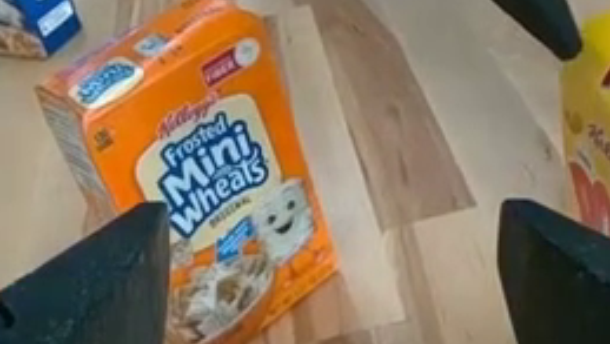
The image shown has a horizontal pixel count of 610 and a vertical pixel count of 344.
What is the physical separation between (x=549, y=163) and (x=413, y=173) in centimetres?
6.1

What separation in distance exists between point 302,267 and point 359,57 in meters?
0.180

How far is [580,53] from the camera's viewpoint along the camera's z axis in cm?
20.1

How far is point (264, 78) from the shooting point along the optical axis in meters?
0.269

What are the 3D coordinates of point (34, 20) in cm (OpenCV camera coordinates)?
(-19.3, -10.8, 52.9)

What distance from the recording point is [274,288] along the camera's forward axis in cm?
30.7

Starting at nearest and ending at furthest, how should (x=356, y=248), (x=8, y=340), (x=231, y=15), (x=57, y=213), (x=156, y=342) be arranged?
(x=8, y=340)
(x=156, y=342)
(x=231, y=15)
(x=356, y=248)
(x=57, y=213)

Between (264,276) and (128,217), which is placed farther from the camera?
(264,276)

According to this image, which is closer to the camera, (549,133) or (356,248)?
(356,248)

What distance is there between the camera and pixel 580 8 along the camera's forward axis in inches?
17.36

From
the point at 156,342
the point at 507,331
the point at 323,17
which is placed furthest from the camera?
the point at 323,17

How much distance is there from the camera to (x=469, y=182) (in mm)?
352

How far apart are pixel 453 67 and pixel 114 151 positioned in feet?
0.785

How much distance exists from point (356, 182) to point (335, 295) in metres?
0.069

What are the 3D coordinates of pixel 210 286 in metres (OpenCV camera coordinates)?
(-0.035, 0.042, 0.286)

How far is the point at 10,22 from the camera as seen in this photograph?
53.7cm

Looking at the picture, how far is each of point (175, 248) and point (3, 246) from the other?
0.167 m

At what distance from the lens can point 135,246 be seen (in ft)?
0.294

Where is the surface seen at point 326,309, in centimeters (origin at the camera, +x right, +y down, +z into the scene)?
(0.8, 5.5, 31.6)

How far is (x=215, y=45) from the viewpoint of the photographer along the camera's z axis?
25.2cm

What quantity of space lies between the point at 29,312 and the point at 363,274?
26.0cm

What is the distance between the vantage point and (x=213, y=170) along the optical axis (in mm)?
269

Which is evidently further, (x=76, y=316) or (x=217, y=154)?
(x=217, y=154)
